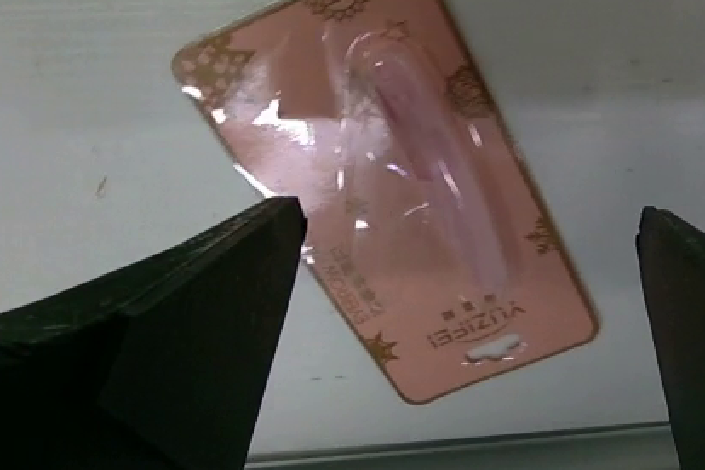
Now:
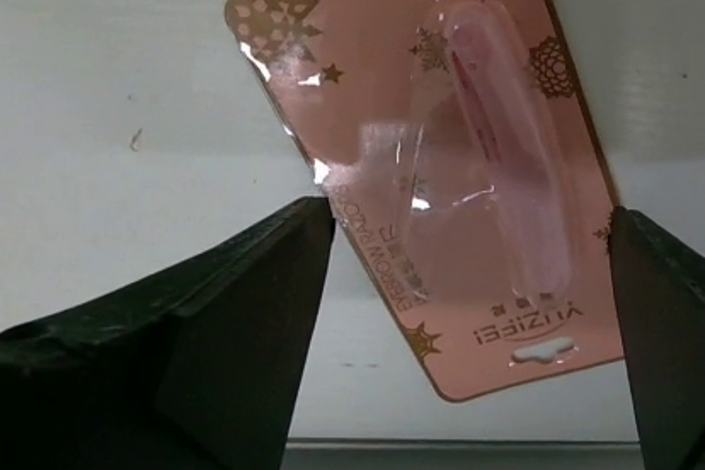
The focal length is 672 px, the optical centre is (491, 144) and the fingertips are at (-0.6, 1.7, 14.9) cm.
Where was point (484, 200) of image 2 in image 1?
[421, 215]
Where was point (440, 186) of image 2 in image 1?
[380, 206]
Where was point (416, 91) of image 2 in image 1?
[349, 123]
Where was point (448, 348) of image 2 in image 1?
[406, 354]
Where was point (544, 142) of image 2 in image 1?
[467, 159]
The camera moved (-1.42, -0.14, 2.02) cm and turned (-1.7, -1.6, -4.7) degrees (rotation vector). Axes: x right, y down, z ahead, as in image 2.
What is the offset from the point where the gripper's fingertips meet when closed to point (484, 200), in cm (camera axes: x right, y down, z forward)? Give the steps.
In image 1: (421, 215)
Lens distortion: small
Without the rotation = (421, 215) rotated by (1.7, 1.6, 4.7) degrees = (435, 190)
Parallax in x = 435 - 484 = -49 px
Pixels from centre = 435 - 491 = -56 px
Depth = (focal length × move right - pixels from centre × move ahead) / parallax = (672 × (-1.42) - (-56) × 2.02) / (-49) = (-954.24 - (-113.12)) / (-49) = -841.12 / (-49) = 17.2 cm
Right of the camera = (x - centre x) × depth / focal length = (484 - 491) × 17.2 / 672 = -0.2 cm
Down from the camera = (y - centre y) × depth / focal length = (200 - 144) × 17.2 / 672 = 1.4 cm
From the fingertips = (right, down, depth) - fingertips = (-0.2, 1.4, 17.2) - (-0.6, 1.7, 14.9) = (0.4, -0.3, 2.3) cm
Would the fingertips close on that exact spot? no
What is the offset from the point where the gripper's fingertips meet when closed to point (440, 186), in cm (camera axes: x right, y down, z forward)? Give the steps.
In image 1: (380, 206)
Lens distortion: small
Without the rotation = (380, 206) rotated by (1.7, 1.6, 4.7) degrees = (396, 177)
Parallax in x = 396 - 440 = -44 px
Pixels from centre = 396 - 491 = -95 px
Depth = (focal length × move right - pixels from centre × move ahead) / parallax = (672 × (-1.42) - (-95) × 2.02) / (-44) = (-954.24 - (-191.9)) / (-44) = -762.34 / (-44) = 17.3 cm
Right of the camera = (x - centre x) × depth / focal length = (440 - 491) × 17.3 / 672 = -1.3 cm
Down from the camera = (y - centre y) × depth / focal length = (186 - 144) × 17.3 / 672 = 1.1 cm
From the fingertips = (right, down, depth) - fingertips = (-1.3, 1.1, 17.3) - (-0.6, 1.7, 14.9) = (-0.7, -0.6, 2.4) cm
Would the fingertips close on that exact spot? no
